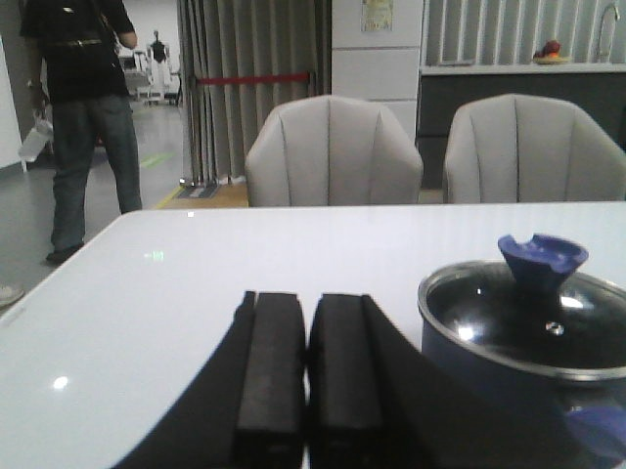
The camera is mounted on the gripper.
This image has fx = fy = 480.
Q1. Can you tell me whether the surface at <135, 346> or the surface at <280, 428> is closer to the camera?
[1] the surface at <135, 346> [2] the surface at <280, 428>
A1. [2]

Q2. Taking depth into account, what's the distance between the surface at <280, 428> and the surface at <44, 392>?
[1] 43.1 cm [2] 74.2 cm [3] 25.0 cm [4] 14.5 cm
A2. [1]

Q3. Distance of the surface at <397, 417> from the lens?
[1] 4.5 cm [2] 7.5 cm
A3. [2]

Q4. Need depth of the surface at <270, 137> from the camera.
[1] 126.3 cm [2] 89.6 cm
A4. [1]

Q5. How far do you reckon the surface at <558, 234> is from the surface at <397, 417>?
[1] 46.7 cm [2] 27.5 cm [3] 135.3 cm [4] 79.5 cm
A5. [4]

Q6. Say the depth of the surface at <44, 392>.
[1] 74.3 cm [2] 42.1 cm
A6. [2]

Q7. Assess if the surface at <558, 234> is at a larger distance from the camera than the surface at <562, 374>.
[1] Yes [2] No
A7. [1]

